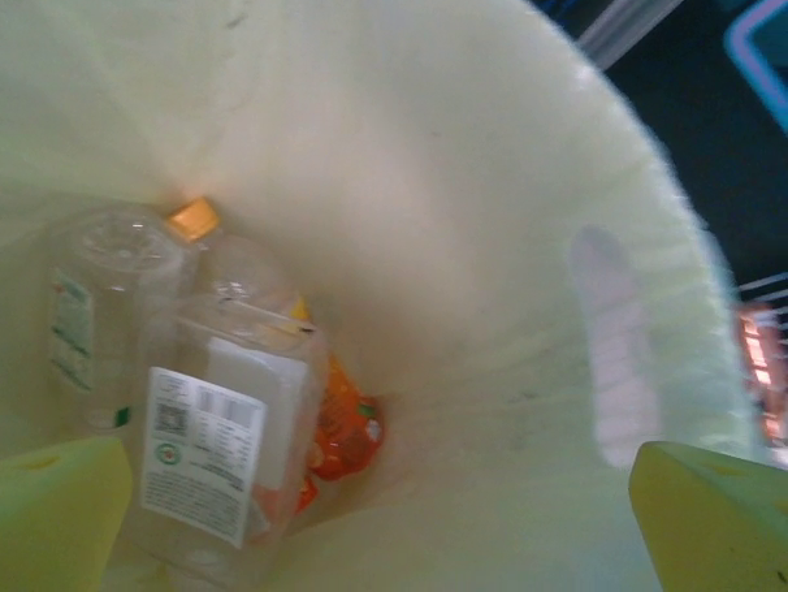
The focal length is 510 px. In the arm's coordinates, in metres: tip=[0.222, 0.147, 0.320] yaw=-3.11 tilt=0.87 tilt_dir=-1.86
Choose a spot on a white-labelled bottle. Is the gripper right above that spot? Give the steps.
White-labelled bottle: pixel (211, 456)
Where the gripper would land: (257, 459)
Gap right in the image ≈ -0.021 m
Gap up in the image ≈ 0.001 m
Image right, in the arm's axes = (cos(yaw), sin(yaw)) = (cos(-3.11), sin(-3.11)) = (-1.000, -0.032)
Image up, in the arm's axes = (-sin(yaw), cos(yaw)) = (0.032, -1.000)
Move = gap right · image right + gap up · image up = -0.021 · (-1.000, -0.032) + 0.001 · (0.032, -1.000) = (0.021, 0.000) m
New position = tip + move = (0.222, 0.147) + (0.021, 0.000) = (0.243, 0.147) m
Distance to move = √(0.021² + 0.000²) = 0.021 m
Lined up (within 0.02 m)? 0.021 ≥ 0.02, so no
